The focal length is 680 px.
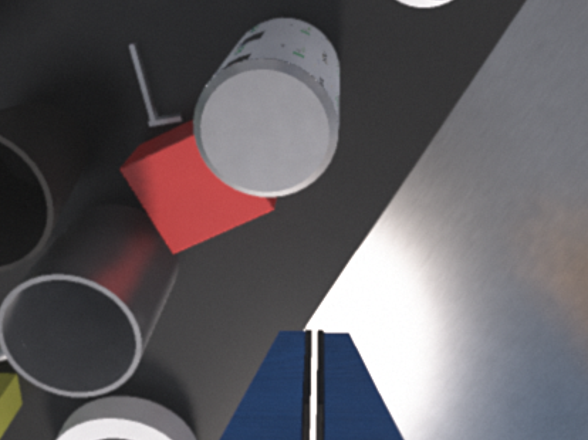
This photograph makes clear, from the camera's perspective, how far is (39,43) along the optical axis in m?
0.417

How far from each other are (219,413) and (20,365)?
0.173 meters

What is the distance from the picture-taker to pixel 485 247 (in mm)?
1154

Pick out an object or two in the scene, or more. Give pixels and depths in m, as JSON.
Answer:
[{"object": "hex key", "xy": [148, 92], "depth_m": 0.421}, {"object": "can", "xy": [271, 110], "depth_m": 0.300}, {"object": "box", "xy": [186, 190], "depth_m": 0.405}, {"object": "mug", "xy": [78, 318], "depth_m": 0.468}]

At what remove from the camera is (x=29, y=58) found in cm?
42.2

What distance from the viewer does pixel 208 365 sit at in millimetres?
513

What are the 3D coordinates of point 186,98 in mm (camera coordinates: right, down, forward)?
(-67, -76, 426)

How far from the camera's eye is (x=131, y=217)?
0.449 metres

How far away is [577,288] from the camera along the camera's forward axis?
117.6 centimetres

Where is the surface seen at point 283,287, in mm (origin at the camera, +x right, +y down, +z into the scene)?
(-7, 47, 481)

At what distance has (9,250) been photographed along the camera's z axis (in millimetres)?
396

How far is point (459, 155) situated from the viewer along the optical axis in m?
1.086
